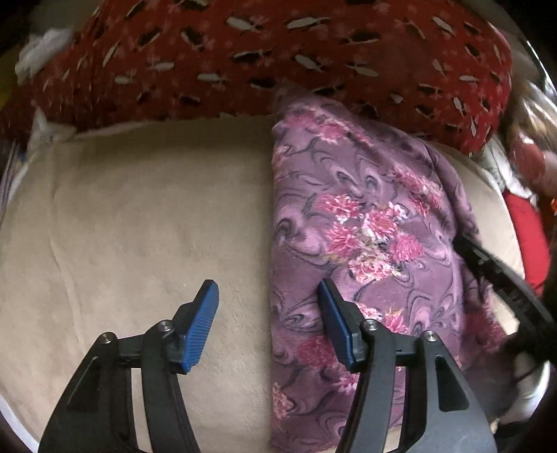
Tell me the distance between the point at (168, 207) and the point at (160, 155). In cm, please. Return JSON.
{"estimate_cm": 8}

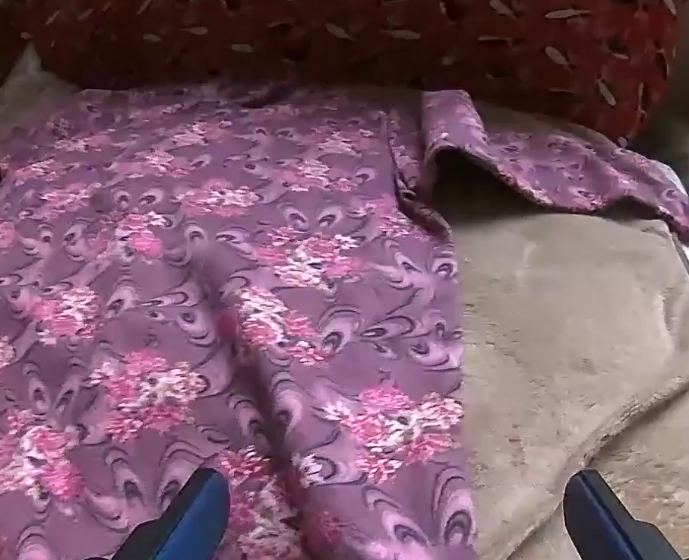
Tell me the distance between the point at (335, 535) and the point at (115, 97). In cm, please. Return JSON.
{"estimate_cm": 52}

